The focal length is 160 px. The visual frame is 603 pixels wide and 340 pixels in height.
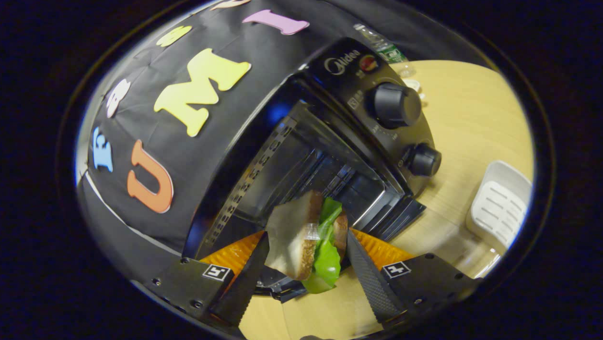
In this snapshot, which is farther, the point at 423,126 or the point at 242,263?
the point at 423,126

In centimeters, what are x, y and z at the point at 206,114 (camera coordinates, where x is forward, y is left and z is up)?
(43.8, 33.8, 22.7)

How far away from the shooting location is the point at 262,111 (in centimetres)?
7.1

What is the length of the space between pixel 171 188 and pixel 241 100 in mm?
502

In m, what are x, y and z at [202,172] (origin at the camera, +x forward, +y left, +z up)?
(0.500, 0.379, -0.010)

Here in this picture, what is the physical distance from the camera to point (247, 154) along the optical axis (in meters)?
0.082

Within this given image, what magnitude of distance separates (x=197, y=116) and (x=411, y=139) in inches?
23.60

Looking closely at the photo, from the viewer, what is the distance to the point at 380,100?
73mm

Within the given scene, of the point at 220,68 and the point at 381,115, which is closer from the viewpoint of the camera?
the point at 381,115

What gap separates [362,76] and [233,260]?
0.513ft

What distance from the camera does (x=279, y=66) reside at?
0.429 m

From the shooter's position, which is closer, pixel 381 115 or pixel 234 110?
pixel 381 115

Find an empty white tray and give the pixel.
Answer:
[500, 207]

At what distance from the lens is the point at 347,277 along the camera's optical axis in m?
0.160

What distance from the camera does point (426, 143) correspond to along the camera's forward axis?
0.111 meters

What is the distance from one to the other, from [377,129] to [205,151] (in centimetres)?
56.4

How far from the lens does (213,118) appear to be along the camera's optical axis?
1.480 ft

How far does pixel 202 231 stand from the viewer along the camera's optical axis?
0.096 metres

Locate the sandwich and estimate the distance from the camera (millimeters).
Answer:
(291, 241), 127 millimeters
